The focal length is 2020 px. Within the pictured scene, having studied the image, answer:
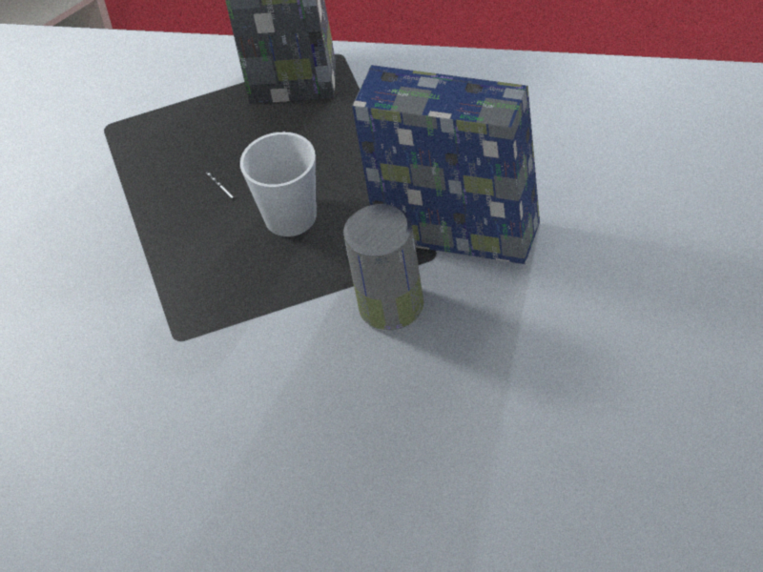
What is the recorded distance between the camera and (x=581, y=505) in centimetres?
184.8

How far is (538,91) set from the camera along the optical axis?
220.6 centimetres

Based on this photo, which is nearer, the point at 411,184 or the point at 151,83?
the point at 411,184

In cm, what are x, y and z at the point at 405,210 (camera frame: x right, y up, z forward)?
(2.5, 7.7, 203.7)

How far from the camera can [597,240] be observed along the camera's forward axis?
2055 mm

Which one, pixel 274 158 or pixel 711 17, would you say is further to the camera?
pixel 711 17

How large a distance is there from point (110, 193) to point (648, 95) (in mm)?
592

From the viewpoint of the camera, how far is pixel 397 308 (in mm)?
1981

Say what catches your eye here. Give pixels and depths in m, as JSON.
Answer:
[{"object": "can", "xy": [384, 266], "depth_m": 1.932}]

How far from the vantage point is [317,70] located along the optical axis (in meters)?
2.205

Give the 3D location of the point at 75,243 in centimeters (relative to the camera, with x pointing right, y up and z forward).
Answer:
(-32.4, 4.5, 214.0)

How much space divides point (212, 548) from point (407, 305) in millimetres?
313

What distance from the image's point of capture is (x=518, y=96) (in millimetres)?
1923

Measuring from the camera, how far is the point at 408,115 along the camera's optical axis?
75.90 inches

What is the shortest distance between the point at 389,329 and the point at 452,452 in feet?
0.533

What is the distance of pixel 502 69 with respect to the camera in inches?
88.03

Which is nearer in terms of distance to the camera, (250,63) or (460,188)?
(460,188)

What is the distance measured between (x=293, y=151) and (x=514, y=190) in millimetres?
262
